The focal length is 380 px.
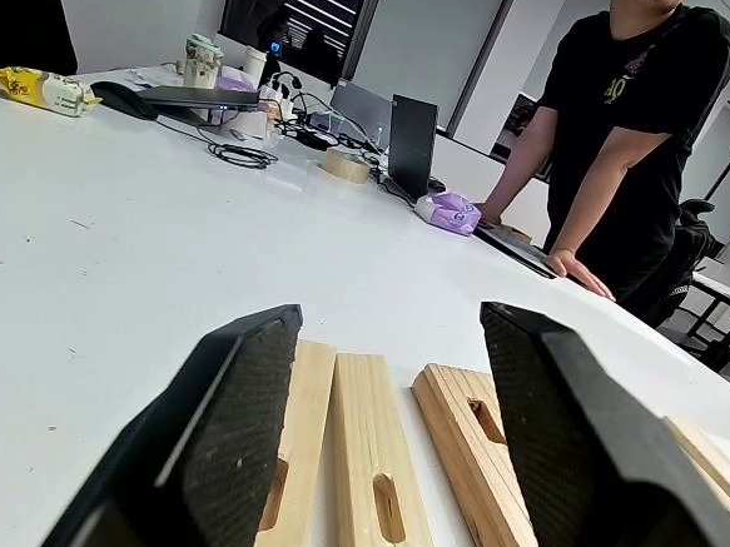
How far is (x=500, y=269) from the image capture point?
698 mm

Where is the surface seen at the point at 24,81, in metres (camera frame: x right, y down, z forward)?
(-0.420, -0.236, 0.490)

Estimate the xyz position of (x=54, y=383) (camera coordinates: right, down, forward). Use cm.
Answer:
(-14.0, 5.0, 17.5)

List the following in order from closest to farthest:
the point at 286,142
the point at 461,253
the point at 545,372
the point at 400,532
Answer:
the point at 545,372 < the point at 400,532 < the point at 461,253 < the point at 286,142

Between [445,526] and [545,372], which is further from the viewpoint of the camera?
[445,526]

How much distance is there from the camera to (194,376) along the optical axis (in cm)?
6.4

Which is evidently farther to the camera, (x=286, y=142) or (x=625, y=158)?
(x=286, y=142)

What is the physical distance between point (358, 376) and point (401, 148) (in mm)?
988

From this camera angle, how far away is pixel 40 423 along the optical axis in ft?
0.51

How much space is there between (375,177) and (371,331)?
887 mm

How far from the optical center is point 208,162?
0.59m

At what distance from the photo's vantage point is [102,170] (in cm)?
40.9

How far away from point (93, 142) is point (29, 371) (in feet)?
1.31

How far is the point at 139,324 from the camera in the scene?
8.99 inches

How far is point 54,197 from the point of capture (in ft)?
1.06

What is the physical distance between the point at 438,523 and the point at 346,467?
2.22 inches

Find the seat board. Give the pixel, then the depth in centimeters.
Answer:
[475, 458], 19.7 centimeters

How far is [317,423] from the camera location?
18.4 centimetres
